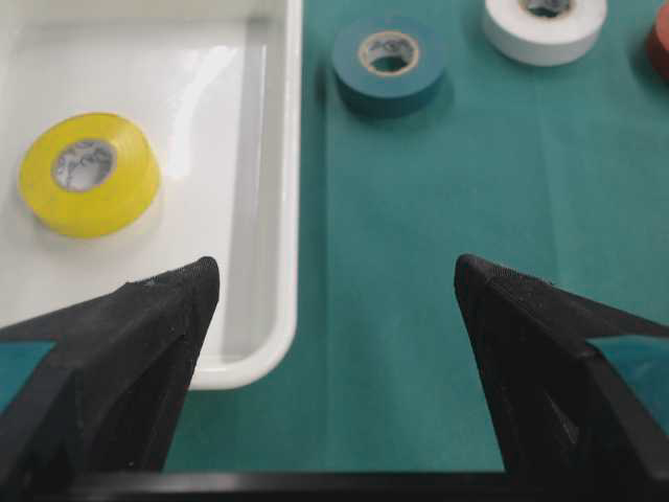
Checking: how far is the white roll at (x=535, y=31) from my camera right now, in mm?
Around 413mm
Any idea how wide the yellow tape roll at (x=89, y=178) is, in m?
Around 0.072m
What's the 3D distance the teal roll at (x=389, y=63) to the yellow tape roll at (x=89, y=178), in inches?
Around 7.8in
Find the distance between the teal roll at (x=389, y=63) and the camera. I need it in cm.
Around 42.4cm
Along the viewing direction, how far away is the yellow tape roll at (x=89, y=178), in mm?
Around 388mm
